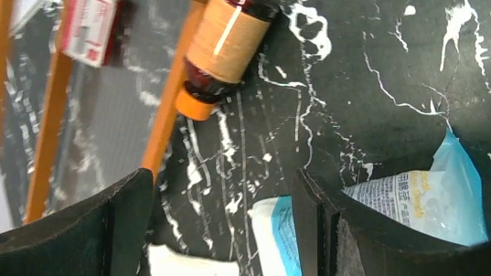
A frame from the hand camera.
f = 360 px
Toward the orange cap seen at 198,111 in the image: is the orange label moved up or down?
Down.

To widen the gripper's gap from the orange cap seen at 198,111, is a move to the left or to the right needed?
Right.

